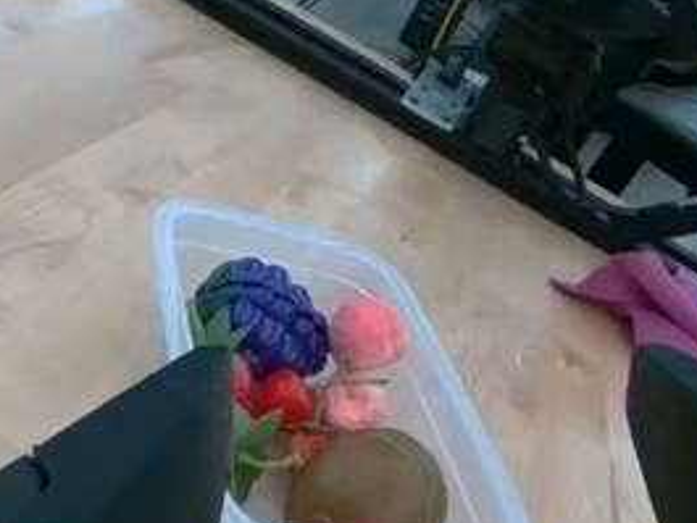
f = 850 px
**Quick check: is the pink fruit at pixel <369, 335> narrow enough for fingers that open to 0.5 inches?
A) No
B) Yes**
A)

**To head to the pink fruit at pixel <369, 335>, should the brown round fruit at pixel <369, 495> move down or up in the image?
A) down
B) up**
B)

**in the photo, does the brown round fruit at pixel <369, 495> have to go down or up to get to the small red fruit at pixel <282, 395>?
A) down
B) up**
B)

